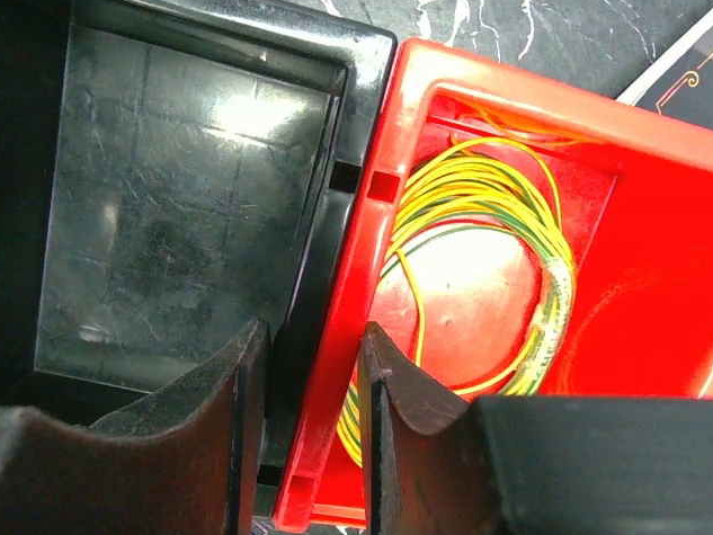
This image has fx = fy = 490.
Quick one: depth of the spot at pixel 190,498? about 62 millimetres
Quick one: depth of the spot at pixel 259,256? about 203 millimetres
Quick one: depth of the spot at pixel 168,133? about 185 millimetres
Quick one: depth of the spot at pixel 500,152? about 185 millimetres
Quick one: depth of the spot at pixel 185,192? about 193 millimetres
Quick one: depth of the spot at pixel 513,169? about 178 millimetres
